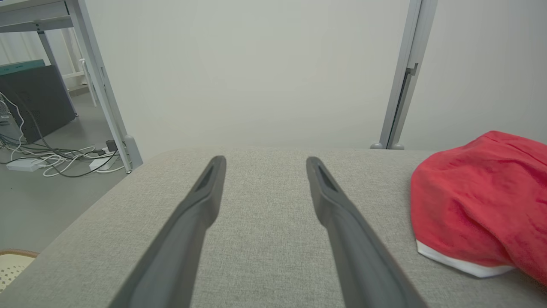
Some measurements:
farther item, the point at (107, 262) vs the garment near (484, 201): The point at (107, 262)
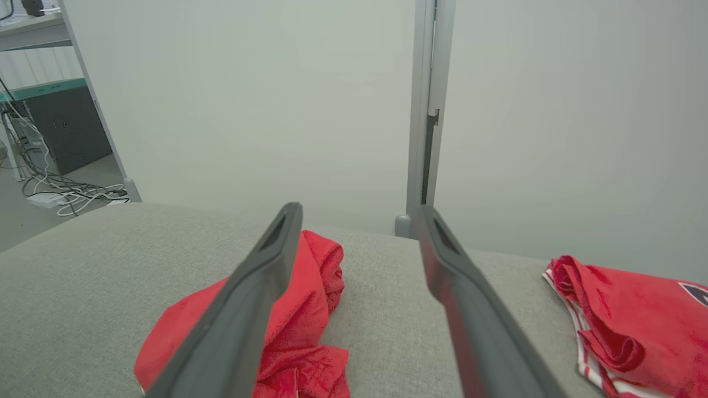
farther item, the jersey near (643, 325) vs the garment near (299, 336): The jersey
